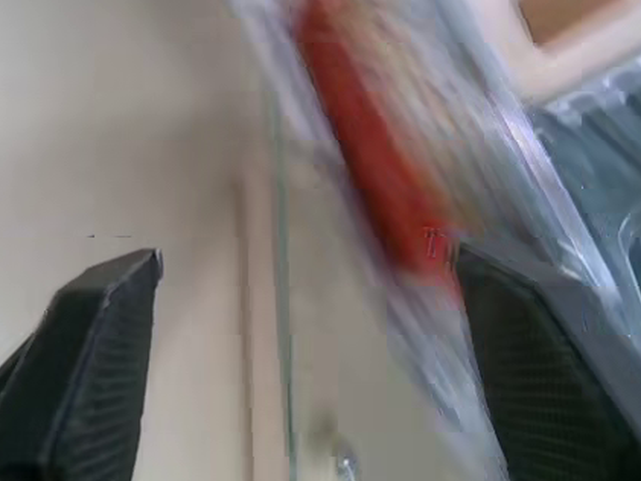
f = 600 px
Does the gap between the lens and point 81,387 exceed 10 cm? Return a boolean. False
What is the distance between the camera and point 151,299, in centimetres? Looks like 9.6 cm.
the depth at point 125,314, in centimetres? That's 8.0 cm.
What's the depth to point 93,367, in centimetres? I'd say 6.7 cm.
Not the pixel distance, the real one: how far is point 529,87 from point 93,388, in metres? Roughly 0.315 m.
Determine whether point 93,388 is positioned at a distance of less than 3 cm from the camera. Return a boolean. False
